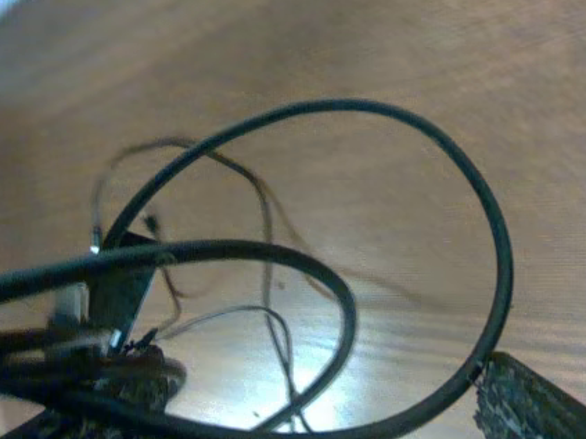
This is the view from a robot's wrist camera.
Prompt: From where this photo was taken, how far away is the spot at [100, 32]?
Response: About 47.5 cm.

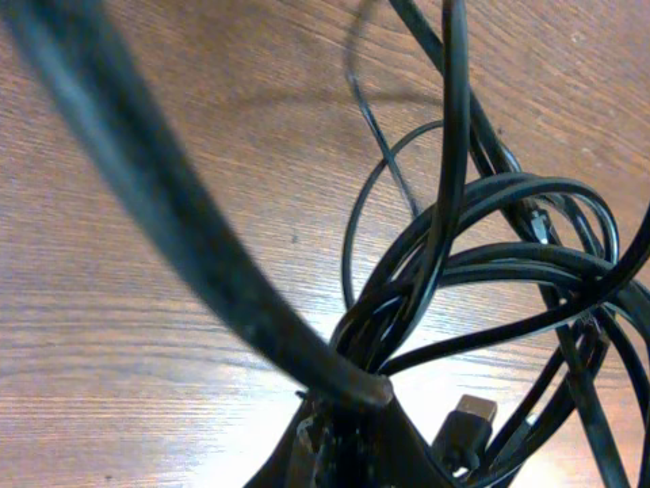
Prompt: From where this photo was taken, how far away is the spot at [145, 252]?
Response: About 19.1 cm.

